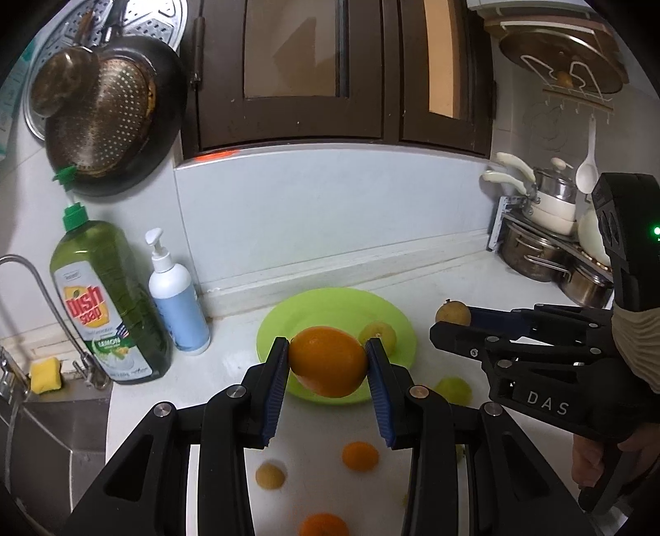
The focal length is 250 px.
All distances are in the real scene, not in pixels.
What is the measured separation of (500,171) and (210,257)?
2.268ft

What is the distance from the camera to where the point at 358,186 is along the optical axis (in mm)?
398

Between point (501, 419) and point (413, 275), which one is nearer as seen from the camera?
point (501, 419)

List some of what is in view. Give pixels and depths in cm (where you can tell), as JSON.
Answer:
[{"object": "sink", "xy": [41, 445]}, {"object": "large orange", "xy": [327, 361], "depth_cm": 10.1}, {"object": "pale round fruit", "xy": [270, 475], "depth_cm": 17.8}]

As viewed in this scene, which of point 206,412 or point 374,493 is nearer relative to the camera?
point 206,412

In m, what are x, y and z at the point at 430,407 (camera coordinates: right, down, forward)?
(0.031, 0.038, 0.065)

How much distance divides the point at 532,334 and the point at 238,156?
377mm

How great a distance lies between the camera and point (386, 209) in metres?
0.44

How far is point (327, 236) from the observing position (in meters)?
0.42

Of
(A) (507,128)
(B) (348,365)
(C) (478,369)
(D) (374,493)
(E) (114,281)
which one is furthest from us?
(A) (507,128)

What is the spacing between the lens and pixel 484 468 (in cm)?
4.3

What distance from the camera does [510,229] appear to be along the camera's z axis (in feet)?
1.71

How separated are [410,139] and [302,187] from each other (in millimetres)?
282

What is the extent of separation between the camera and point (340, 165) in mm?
367

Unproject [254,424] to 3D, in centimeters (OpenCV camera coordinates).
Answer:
(-2.2, 4.3, 6.4)

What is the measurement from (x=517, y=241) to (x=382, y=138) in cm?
41.8

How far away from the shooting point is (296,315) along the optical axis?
389 millimetres

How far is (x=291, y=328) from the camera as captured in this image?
14.51 inches
